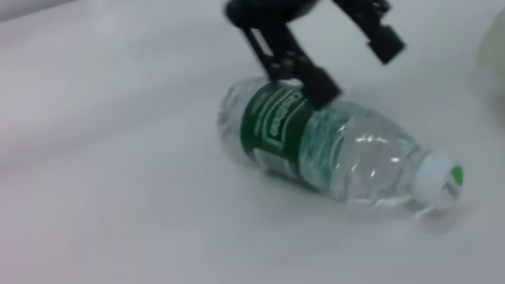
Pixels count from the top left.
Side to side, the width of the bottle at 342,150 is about 6.2 centimetres.
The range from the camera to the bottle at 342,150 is 45.7 centimetres.
